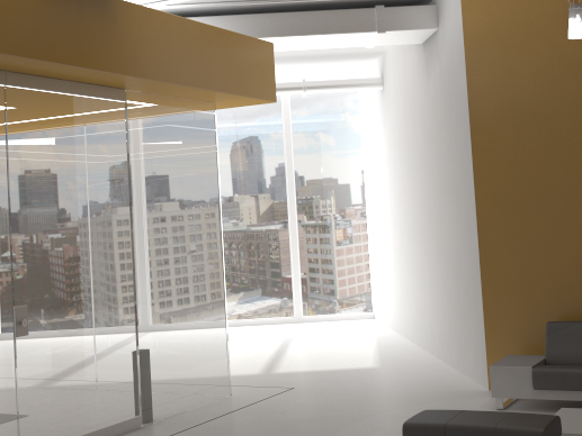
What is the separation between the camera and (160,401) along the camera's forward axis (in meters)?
9.98

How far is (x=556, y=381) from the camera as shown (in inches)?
371

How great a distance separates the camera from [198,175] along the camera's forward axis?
1084cm

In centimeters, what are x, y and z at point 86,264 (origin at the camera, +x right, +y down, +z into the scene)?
(-186, 42, 903)

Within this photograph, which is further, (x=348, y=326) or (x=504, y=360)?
(x=348, y=326)

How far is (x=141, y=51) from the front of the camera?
9.09 metres

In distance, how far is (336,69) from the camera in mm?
17336

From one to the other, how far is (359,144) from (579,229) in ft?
28.9

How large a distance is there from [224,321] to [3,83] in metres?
4.15

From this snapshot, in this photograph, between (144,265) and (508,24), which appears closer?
(144,265)

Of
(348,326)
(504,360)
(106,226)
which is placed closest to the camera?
(106,226)

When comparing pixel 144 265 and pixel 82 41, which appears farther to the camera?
pixel 144 265

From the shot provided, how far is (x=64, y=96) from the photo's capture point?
29.1 ft

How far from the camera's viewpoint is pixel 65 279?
876cm

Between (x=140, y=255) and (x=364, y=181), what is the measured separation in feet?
31.5

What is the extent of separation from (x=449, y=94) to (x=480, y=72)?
0.92 metres

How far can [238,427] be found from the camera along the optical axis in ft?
31.1

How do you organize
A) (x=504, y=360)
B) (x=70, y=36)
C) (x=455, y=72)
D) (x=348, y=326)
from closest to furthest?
(x=70, y=36), (x=504, y=360), (x=455, y=72), (x=348, y=326)

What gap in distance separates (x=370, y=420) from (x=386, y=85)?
7.57 metres

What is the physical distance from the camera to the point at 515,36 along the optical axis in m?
10.6

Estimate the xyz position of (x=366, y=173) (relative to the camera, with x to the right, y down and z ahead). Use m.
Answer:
(1.40, -0.84, 18.74)

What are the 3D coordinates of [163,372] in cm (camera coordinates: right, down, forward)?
(-128, 155, 1006)

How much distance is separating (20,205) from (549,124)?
547 centimetres
